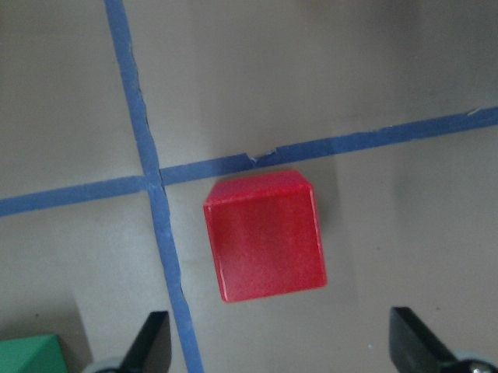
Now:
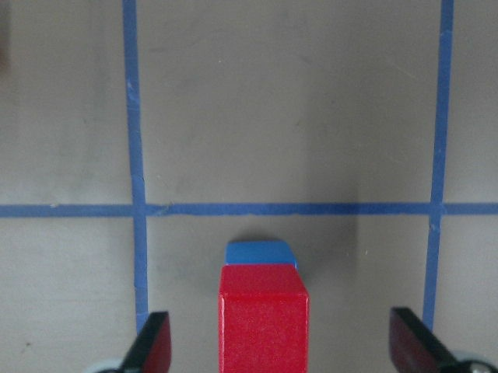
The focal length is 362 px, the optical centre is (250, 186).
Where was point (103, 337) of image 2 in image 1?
out of view
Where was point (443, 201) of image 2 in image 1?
out of view
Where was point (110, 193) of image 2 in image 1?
out of view
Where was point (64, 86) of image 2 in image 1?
out of view
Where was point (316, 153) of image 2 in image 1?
out of view
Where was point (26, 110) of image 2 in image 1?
out of view
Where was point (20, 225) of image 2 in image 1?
[426, 149]
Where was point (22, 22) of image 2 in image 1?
out of view
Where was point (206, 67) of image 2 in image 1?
out of view
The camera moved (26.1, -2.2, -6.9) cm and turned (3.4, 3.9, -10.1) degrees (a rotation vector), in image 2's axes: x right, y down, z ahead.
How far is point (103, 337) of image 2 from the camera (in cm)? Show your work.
Same point in image 1: out of view, so can't triangulate
Depth by eye ~ 29.1 cm
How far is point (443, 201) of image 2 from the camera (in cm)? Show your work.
Same point in image 1: out of view, so can't triangulate
Depth by eye ~ 28.8 cm
